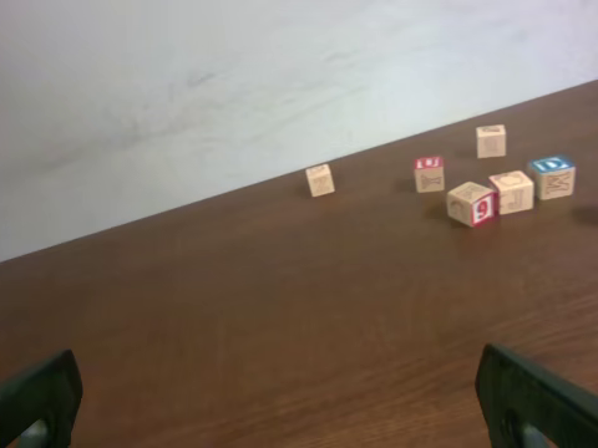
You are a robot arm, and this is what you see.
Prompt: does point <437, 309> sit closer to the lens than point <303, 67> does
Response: yes

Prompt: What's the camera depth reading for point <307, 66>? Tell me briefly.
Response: Somewhere near 55.6 cm.

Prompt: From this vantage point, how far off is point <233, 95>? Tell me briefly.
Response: It's 56.0 cm away.

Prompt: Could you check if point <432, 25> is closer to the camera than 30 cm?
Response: no

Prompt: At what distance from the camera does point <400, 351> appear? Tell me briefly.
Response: Somewhere near 29.7 cm.

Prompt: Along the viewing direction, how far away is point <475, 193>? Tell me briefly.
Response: 39.6 cm or so.

